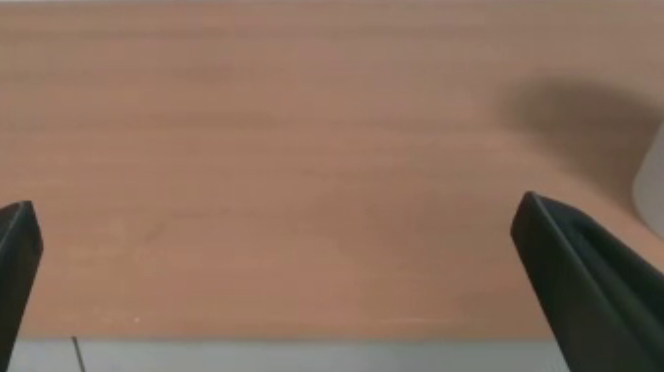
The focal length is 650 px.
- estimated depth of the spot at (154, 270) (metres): 0.426
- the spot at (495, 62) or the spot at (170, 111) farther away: spot at (495, 62)
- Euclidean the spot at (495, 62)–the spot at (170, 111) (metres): 0.363
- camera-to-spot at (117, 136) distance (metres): 0.563
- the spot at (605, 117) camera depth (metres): 0.650
